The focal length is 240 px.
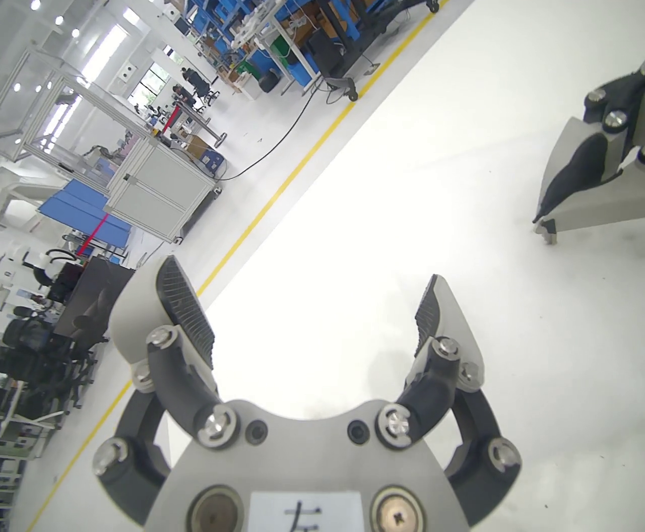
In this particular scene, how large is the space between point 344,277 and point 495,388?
189 millimetres

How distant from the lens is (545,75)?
0.252 metres

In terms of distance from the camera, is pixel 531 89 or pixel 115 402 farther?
pixel 115 402

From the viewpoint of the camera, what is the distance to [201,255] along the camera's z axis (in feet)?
7.853

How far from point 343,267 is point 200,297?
6.562 ft

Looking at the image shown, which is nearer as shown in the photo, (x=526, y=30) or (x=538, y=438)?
(x=538, y=438)

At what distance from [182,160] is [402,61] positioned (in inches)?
89.98

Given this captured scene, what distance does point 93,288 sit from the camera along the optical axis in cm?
297.0

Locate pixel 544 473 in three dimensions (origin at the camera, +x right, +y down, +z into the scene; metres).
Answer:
(0.156, 0.141, 0.143)

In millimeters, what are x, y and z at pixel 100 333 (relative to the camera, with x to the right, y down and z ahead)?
(-2937, 917, 3166)

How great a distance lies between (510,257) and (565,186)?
0.073 m

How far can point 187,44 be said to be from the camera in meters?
4.872

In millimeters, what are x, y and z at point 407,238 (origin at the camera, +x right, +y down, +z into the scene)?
(110, -33, 283)

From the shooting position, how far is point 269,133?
263.7 centimetres

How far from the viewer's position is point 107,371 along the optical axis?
2739 mm

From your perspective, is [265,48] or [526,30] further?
[265,48]

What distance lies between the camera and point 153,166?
2.476 meters

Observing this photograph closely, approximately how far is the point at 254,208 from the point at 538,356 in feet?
6.936

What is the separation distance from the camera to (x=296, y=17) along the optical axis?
6.990 feet

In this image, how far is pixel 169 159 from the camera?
98.63 inches

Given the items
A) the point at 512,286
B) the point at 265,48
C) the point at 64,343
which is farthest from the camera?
the point at 64,343

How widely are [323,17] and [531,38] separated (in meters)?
2.755

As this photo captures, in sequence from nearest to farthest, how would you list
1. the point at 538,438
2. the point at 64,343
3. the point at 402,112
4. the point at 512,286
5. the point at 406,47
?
the point at 538,438
the point at 512,286
the point at 402,112
the point at 406,47
the point at 64,343
